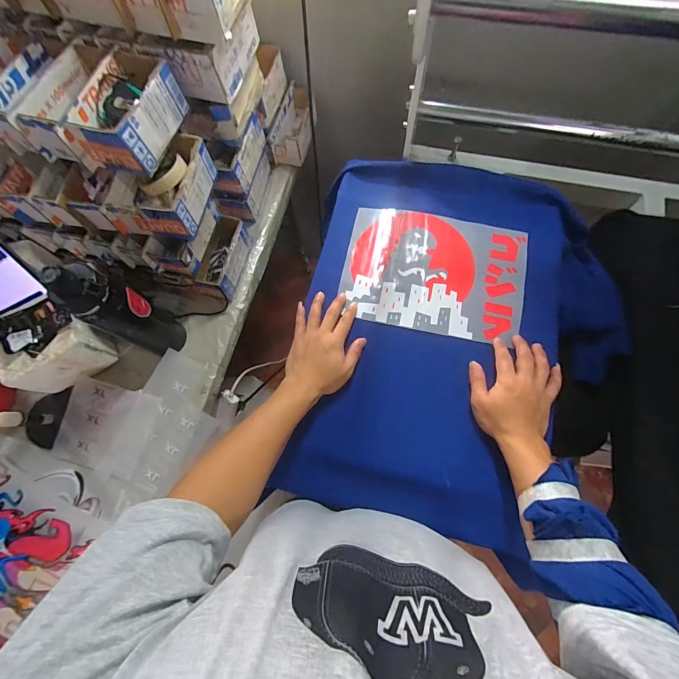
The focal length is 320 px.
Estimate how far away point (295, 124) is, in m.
0.737
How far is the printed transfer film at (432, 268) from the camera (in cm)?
55.3
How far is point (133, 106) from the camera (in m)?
0.455
